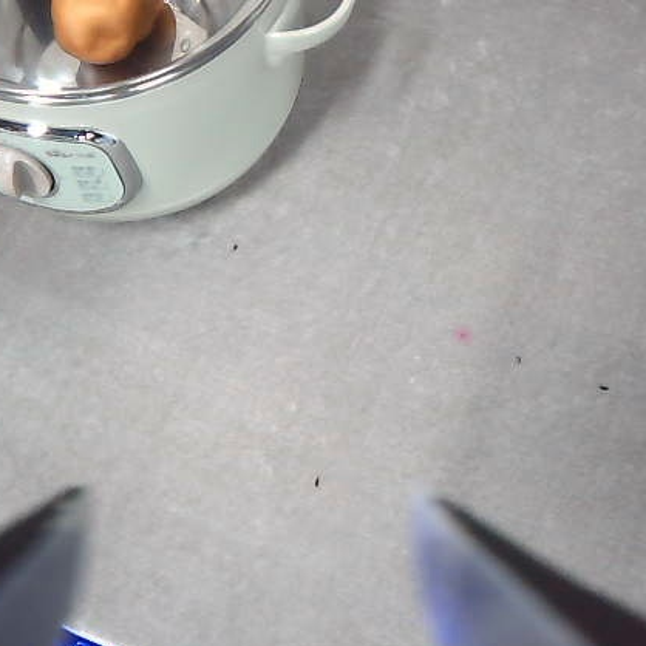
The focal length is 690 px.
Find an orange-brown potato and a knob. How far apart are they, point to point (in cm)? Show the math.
Orange-brown potato: pixel (98, 31), depth ≈ 39.7 cm
Knob: pixel (22, 173), depth ≈ 38.4 cm
Gap in the image plane ≈ 9.2 cm
Depth gap = 39.7 - 38.4 = 1.3 cm
Total distance = √(gap in the image plane² + depth gap²) = √(9.2² + 1.3²) = 9.3 cm
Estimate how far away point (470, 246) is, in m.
0.465
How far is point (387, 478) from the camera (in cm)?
42.2
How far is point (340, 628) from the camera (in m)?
0.397
